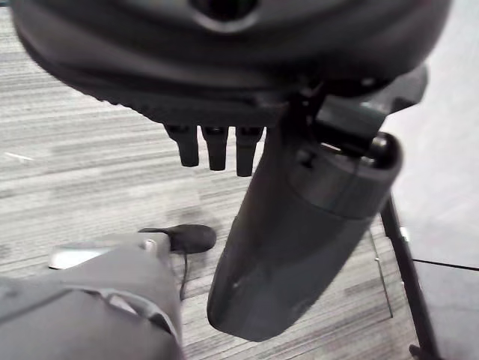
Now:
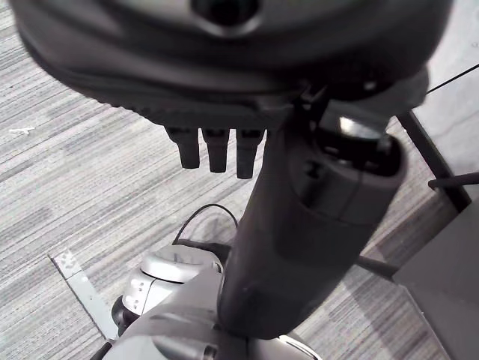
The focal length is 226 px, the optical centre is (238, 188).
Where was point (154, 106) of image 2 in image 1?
on the gripper
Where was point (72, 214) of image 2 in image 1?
out of view
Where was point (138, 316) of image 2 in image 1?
out of view
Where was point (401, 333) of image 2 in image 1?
out of view
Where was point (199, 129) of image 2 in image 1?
on the gripper
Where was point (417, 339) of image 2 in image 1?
out of view
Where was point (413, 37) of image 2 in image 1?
on the gripper
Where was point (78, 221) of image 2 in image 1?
out of view
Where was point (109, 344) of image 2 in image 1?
out of view
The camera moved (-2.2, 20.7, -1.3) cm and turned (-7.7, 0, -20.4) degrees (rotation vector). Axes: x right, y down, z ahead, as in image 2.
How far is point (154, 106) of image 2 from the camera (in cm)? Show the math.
Same point in image 1: it moves with the camera, so can't triangulate
Depth: about 5.6 cm
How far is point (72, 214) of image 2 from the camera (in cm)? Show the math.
Same point in image 1: out of view, so can't triangulate
Depth: about 71.3 cm
